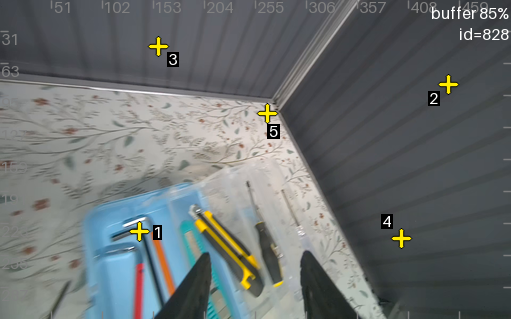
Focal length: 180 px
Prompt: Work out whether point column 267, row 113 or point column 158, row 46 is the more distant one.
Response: point column 267, row 113

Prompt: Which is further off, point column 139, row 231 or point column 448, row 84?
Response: point column 448, row 84

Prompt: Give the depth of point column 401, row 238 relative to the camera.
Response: 47.4 cm

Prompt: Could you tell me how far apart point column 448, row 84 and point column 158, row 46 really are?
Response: 64.7 cm

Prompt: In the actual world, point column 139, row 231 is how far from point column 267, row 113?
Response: 50.9 cm

